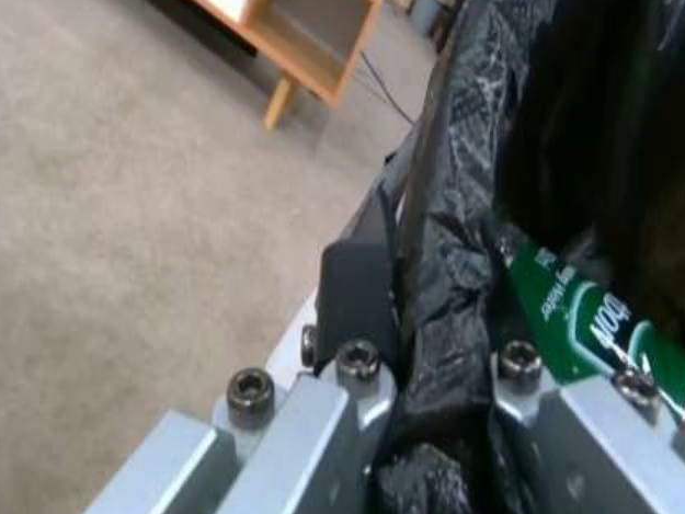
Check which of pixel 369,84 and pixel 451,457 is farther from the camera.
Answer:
Pixel 369,84 sits farther back.
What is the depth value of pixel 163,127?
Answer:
Estimated at 46.9 in.
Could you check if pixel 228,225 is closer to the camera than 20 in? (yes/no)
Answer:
No
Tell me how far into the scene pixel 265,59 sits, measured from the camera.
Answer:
The camera is 70.0 in from pixel 265,59.
